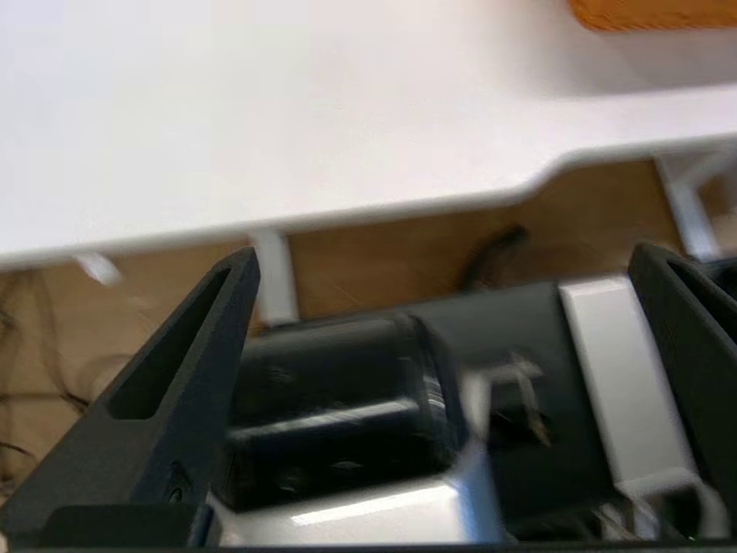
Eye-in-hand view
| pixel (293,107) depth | 14.4 in |
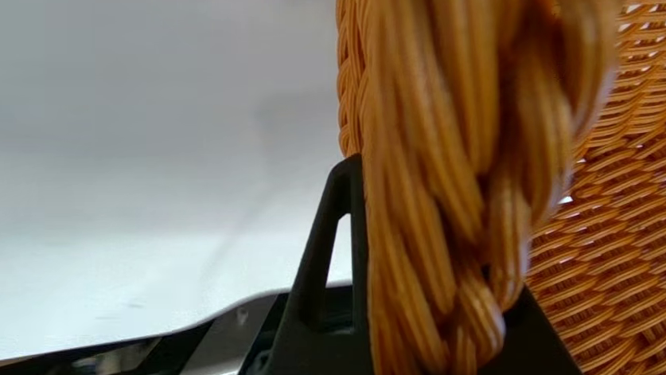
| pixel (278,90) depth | 9.1 in |
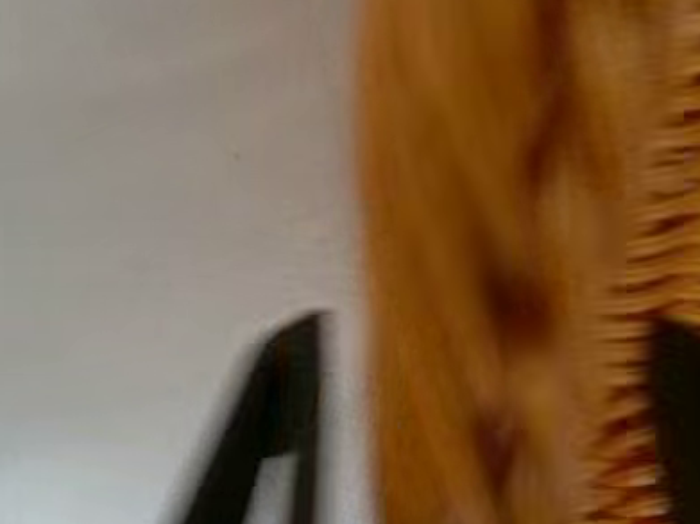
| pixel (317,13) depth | 5.8 in |
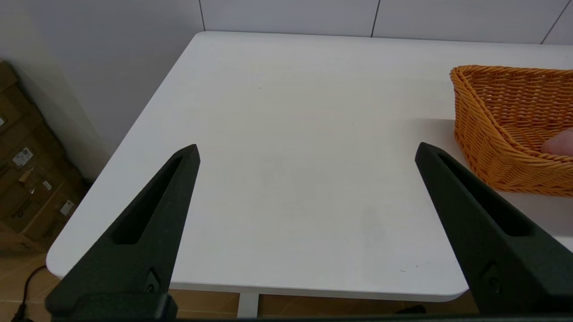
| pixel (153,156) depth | 15.0 in |
